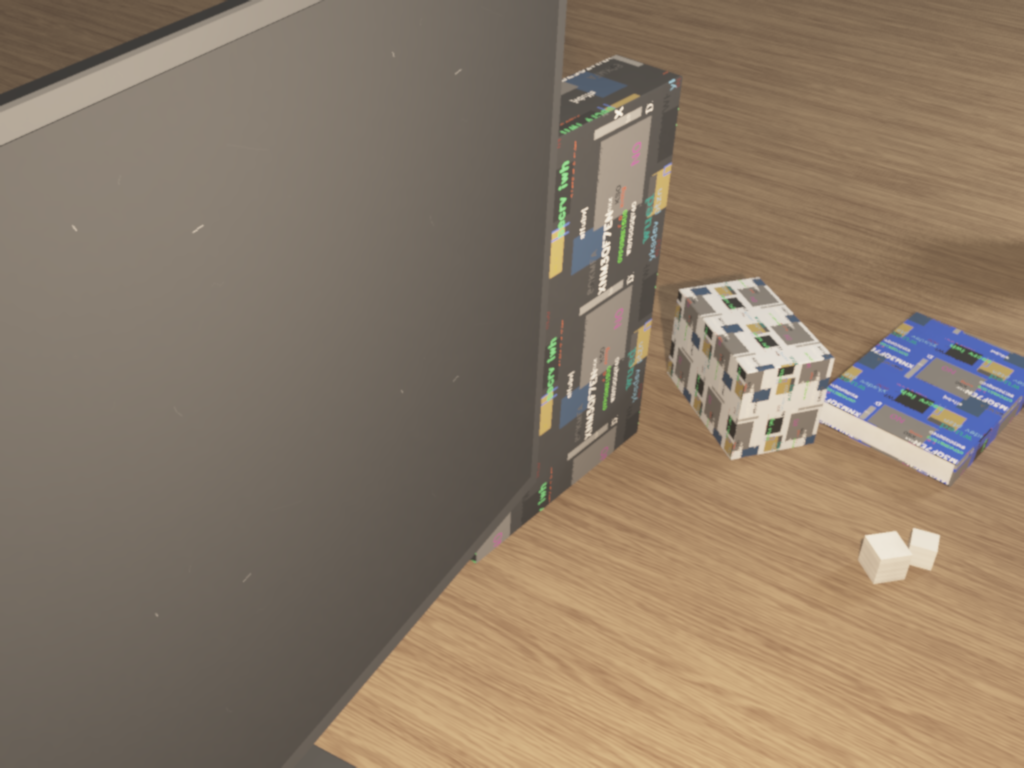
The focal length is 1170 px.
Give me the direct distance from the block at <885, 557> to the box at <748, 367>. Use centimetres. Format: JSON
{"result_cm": 16.3}

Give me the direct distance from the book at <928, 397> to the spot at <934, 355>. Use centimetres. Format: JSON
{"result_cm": 6.2}

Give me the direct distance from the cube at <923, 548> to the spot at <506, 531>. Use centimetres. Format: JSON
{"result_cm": 28.3}

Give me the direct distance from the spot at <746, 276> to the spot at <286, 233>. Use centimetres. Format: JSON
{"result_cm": 75.8}

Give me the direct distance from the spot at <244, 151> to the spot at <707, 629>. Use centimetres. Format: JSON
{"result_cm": 49.0}

